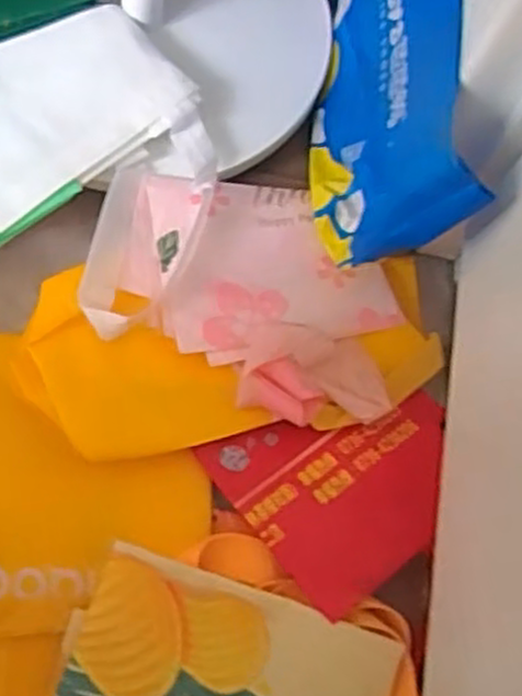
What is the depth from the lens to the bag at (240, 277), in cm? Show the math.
Edge pixels: (94, 232), (402, 321)
Actual span parallel to the image plane ~ 24.9 cm
Apparent span = sqrt((402 - 94)**2 + (321 - 232)**2) = 321 px
Focal length ~ 830 px
Distance from the camera = focal length * actual span / apparent span = 830 * 24.9 / 321 = 64.4 cm
